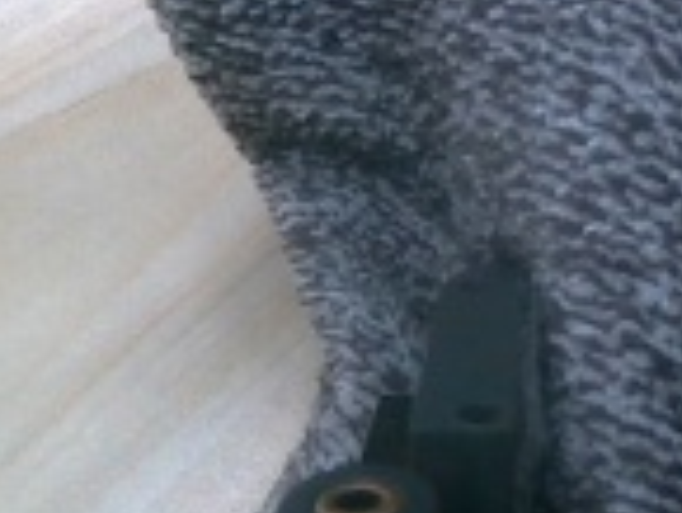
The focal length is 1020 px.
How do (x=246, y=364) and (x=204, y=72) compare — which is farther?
(x=246, y=364)

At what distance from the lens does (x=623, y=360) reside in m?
0.076

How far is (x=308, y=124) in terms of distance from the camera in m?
0.099

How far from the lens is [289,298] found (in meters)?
0.159

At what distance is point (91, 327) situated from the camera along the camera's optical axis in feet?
0.520

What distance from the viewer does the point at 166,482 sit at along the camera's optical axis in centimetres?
14.6

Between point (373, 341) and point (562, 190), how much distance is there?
0.029 metres

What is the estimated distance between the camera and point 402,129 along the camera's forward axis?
9.5cm

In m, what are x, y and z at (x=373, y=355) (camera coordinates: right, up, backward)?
(0.003, -0.010, -0.100)

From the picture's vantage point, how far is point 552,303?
79 millimetres

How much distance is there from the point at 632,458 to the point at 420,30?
0.041 m

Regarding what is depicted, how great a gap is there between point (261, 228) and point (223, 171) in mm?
12

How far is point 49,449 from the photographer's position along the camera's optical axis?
0.491 feet

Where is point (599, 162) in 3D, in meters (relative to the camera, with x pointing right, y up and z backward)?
(0.020, 0.007, -0.078)

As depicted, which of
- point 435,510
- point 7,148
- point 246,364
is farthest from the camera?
point 7,148

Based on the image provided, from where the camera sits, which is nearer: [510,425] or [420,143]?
[510,425]

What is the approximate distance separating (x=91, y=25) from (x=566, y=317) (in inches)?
5.15

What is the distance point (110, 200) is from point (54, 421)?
1.44 inches

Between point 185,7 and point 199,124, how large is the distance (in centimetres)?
7.6

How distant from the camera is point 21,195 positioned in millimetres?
170

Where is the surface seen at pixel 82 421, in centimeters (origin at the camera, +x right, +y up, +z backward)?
(-3.5, -2.3, -15.1)

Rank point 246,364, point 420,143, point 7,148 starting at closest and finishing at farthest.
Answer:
point 420,143
point 246,364
point 7,148

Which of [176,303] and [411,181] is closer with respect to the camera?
[411,181]
